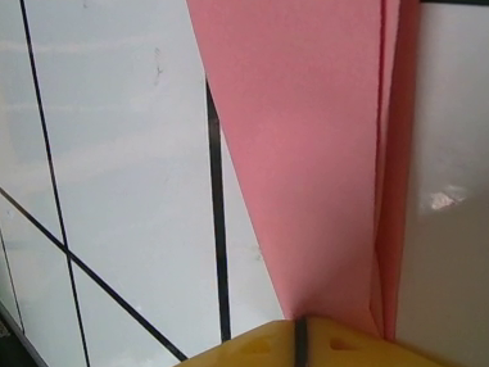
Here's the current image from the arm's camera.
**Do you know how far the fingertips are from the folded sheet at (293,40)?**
5.5 centimeters

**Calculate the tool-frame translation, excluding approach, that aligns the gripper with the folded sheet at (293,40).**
left by 0.2 centimeters, up by 5.4 centimeters

